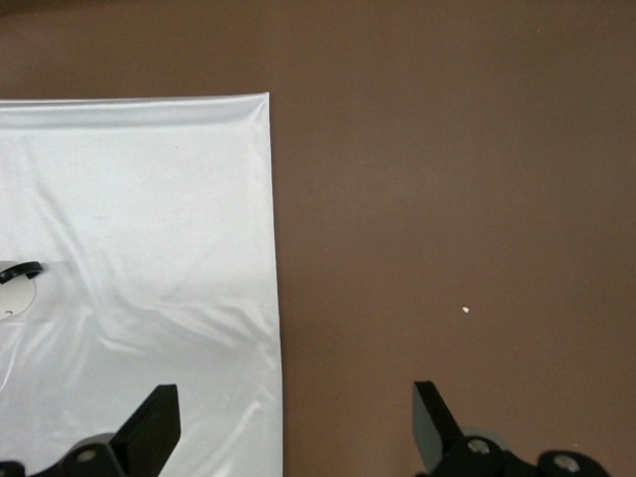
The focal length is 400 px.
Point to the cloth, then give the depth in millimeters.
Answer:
(147, 198), 628 millimeters

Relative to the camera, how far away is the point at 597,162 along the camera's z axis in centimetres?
62.9

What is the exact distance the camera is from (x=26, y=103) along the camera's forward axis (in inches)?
24.38

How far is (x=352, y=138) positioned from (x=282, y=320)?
0.311m

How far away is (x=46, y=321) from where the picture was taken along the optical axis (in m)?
0.633

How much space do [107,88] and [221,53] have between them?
0.612 ft

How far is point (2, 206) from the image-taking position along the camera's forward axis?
623 millimetres

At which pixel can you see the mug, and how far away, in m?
(11, 292), 0.578 m

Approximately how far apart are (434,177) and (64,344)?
65.0 cm

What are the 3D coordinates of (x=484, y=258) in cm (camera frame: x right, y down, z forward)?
(26.8, 3.2, 63.6)

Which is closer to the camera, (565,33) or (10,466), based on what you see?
(10,466)

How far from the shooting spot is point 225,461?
650 mm

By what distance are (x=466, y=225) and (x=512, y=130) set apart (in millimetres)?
168

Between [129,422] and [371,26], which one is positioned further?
[371,26]

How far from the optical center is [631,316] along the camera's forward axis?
64.0cm

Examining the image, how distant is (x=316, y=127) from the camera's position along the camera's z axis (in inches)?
24.72

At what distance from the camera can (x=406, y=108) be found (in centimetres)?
62.6

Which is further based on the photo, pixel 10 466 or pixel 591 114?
pixel 591 114

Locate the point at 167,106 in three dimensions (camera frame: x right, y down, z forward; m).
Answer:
(-0.233, -0.206, 0.621)
